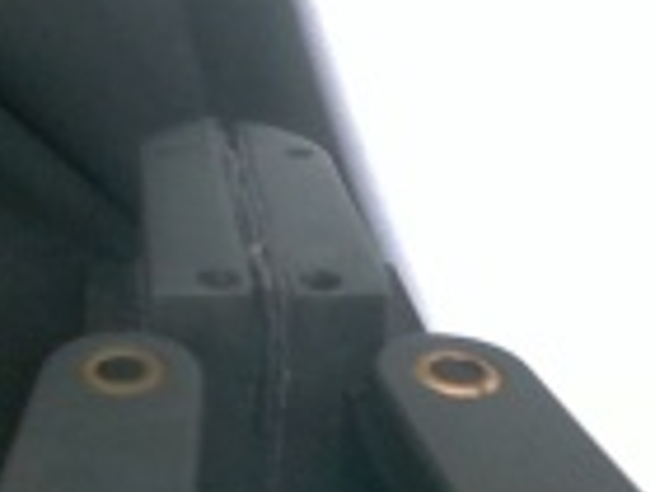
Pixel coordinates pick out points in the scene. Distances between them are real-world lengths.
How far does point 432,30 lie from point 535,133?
22 millimetres

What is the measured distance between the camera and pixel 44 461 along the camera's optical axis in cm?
6.1

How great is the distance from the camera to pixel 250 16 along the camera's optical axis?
15.6cm

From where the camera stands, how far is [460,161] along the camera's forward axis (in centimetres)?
15.4

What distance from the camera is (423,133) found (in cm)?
15.4

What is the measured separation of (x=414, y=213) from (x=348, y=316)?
2.59 inches

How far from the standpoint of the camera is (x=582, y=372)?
145mm

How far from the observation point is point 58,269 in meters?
0.135

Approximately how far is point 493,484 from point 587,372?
8.5cm

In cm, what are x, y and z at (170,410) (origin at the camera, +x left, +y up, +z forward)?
(1.1, -1.1, 6.8)

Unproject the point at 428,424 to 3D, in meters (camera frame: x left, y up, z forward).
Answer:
(-0.006, -0.011, 0.070)

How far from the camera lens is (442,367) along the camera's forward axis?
7.8 cm

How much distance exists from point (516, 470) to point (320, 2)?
110 millimetres

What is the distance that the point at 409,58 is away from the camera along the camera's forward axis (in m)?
0.159

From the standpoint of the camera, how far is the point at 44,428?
0.212 feet

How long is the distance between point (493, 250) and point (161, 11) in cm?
6.1

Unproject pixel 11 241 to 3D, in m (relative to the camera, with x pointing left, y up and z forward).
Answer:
(0.043, 0.000, 0.136)
